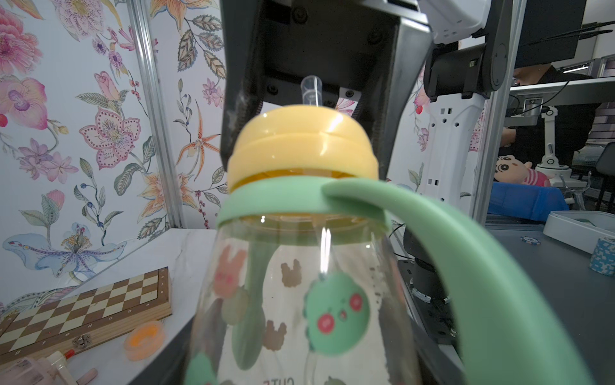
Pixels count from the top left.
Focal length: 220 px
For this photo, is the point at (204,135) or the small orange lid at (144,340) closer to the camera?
the small orange lid at (144,340)

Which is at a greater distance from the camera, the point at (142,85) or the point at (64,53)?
the point at (142,85)

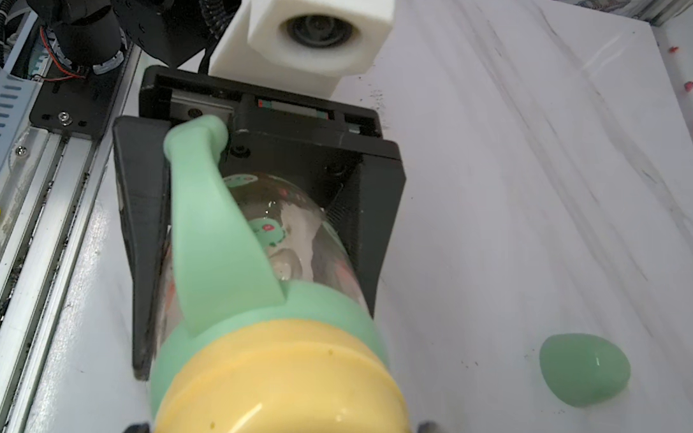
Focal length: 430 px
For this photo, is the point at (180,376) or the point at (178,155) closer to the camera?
the point at (180,376)

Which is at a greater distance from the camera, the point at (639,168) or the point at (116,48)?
the point at (639,168)

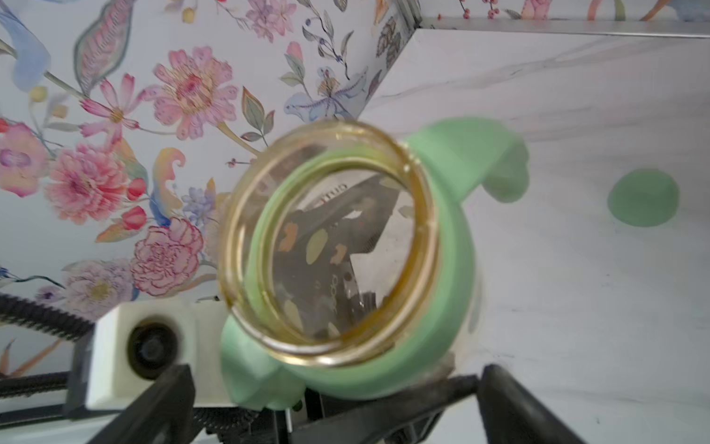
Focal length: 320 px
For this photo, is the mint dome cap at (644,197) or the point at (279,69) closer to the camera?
the mint dome cap at (644,197)

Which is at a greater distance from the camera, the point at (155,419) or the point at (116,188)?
the point at (116,188)

